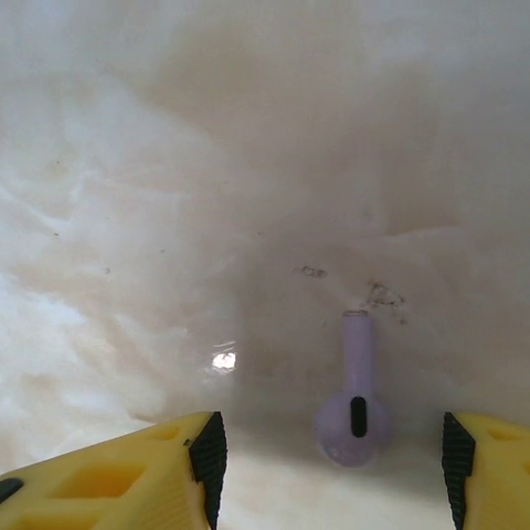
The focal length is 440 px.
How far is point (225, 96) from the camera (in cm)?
8.8
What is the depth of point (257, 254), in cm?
9.4
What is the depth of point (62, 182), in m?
0.101
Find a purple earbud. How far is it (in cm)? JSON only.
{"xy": [351, 420], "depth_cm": 8.2}
